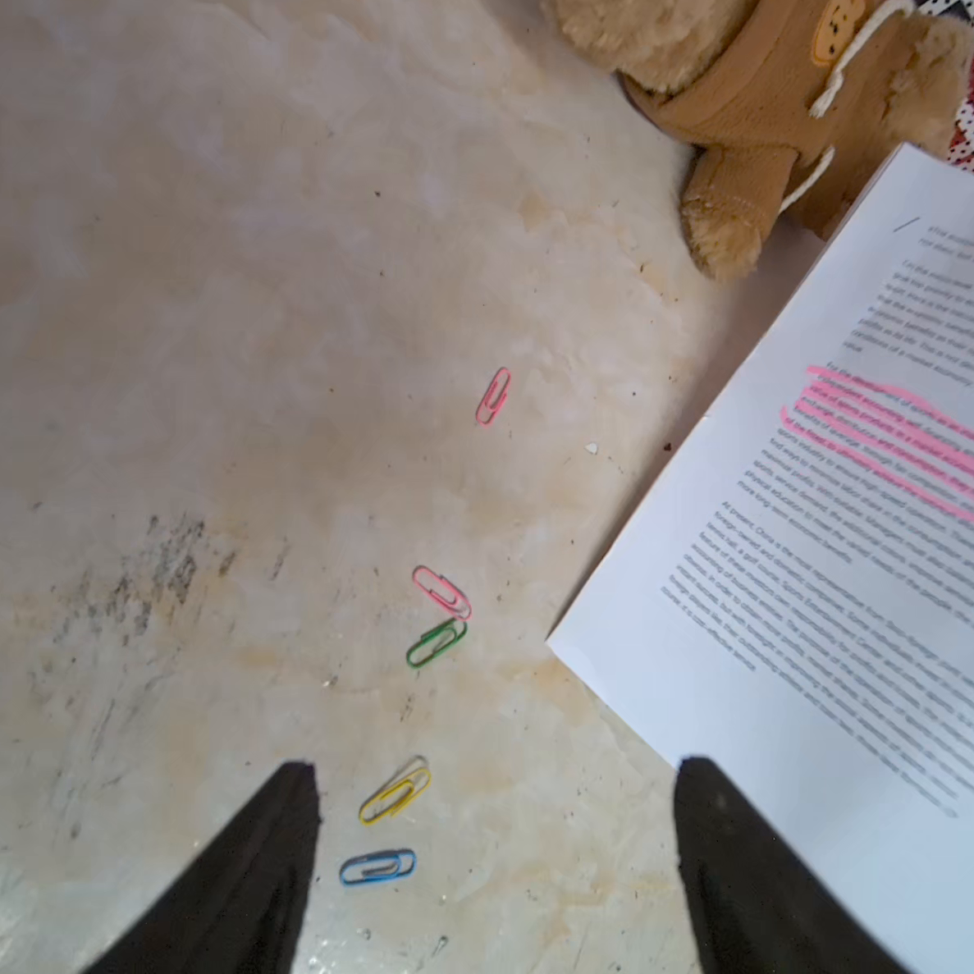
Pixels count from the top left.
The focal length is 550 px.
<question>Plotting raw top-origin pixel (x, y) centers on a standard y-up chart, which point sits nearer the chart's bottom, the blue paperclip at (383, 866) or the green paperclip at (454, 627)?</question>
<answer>The green paperclip</answer>
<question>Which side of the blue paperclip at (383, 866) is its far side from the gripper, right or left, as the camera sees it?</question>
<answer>Left</answer>
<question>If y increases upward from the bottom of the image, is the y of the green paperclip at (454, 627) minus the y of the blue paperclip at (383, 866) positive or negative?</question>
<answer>Positive</answer>
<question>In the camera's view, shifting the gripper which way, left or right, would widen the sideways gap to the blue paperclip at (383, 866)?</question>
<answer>Right</answer>
